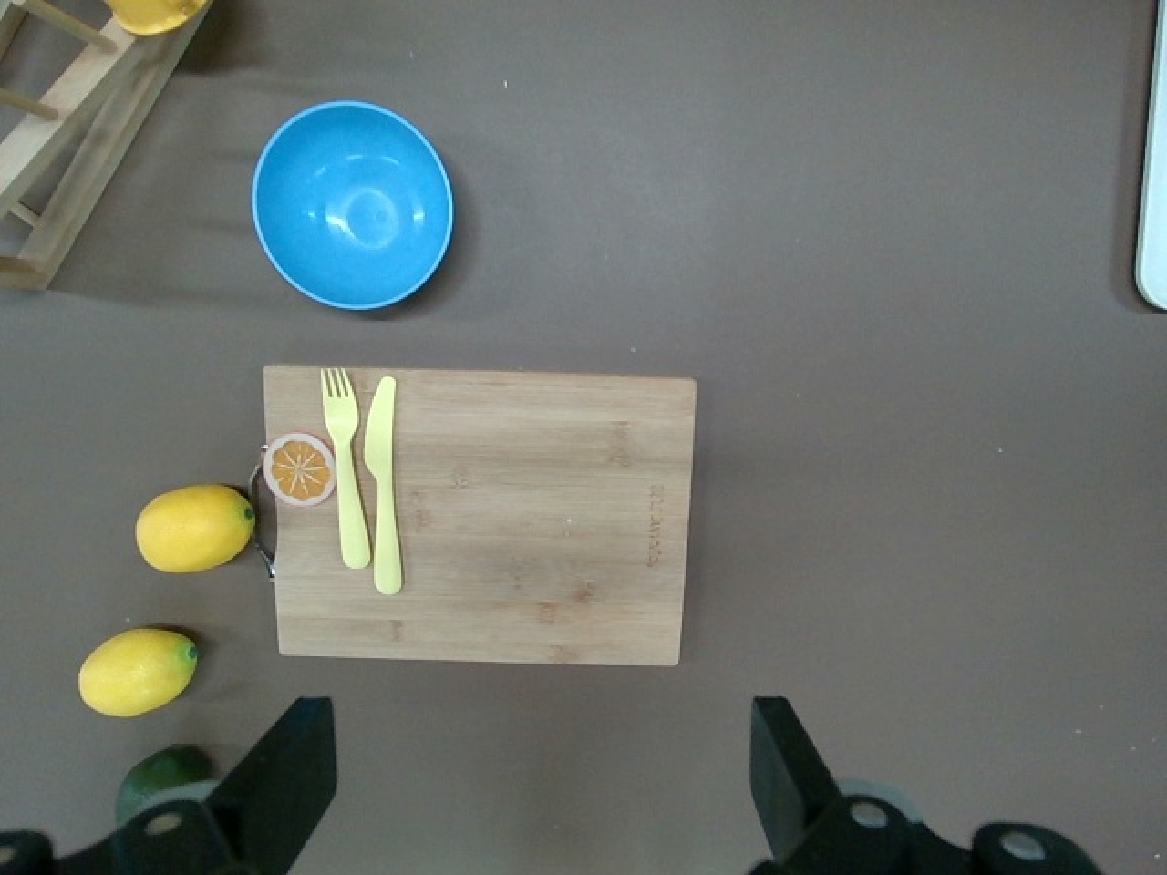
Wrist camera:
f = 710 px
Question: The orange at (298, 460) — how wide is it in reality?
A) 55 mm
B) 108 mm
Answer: A) 55 mm

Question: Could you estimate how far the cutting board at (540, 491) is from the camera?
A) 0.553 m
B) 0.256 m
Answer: A) 0.553 m

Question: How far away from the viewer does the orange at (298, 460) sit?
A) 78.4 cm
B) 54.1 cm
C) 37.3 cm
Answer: B) 54.1 cm

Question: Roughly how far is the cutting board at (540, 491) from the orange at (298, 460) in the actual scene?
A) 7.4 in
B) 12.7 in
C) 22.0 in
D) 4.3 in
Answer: A) 7.4 in

